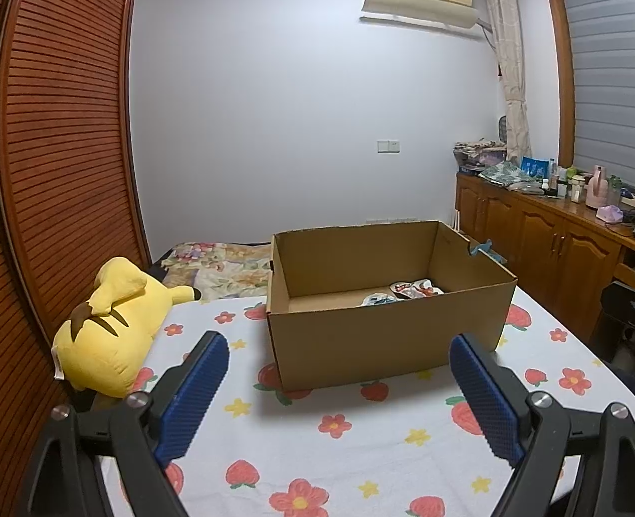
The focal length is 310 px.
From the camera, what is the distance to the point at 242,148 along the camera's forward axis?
6.643ft

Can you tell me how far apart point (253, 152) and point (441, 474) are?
212.4 cm

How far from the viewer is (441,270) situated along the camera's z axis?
1.714 ft

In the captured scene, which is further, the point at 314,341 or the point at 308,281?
the point at 308,281

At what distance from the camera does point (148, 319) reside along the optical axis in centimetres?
67.2

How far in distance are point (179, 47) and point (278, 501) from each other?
7.998ft

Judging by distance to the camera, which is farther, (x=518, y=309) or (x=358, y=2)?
(x=358, y=2)

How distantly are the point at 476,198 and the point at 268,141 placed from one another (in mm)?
1539

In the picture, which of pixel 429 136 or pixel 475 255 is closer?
pixel 475 255

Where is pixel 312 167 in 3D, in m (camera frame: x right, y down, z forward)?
(-0.041, -0.647, 2.133)

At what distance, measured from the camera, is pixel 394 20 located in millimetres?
1713

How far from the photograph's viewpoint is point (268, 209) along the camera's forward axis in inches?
87.51

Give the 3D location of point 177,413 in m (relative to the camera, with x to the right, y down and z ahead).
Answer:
(-0.041, 0.044, 0.074)

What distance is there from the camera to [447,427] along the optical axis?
28.2 cm

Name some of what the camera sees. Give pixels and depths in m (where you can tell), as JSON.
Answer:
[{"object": "cardboard box", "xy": [383, 322], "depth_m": 0.319}, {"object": "snack packs", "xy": [401, 293]}, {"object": "plush toy", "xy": [109, 322], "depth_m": 0.566}, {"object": "table", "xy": [344, 444], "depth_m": 0.283}]

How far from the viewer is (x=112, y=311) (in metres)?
0.603

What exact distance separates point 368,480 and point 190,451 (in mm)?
191

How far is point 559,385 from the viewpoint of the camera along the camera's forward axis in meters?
0.292
